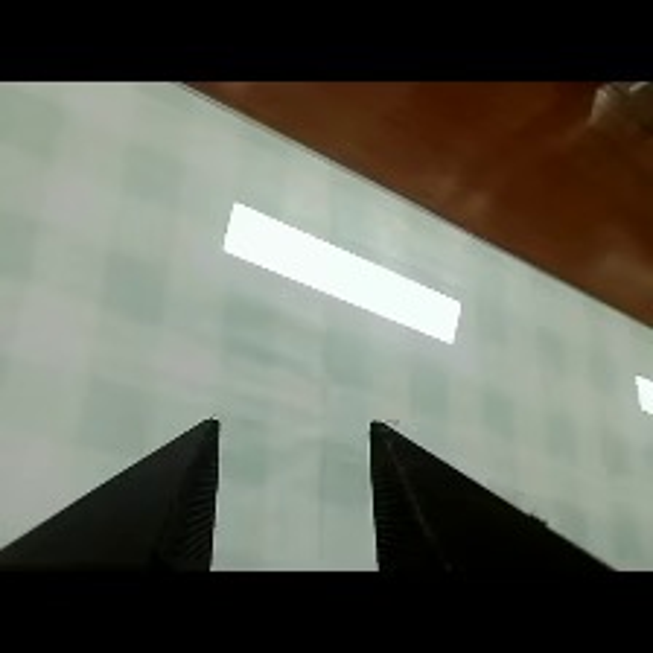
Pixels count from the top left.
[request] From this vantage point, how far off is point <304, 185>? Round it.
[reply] 53 cm.
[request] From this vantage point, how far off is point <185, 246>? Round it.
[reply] 45 cm.
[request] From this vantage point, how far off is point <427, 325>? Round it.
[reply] 56 cm.
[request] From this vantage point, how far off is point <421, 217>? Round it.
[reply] 59 cm.
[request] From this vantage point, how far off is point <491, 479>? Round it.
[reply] 54 cm.
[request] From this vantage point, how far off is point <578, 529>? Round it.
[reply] 58 cm.
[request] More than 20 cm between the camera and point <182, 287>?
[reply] Yes.
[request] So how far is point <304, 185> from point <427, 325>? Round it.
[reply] 15 cm.
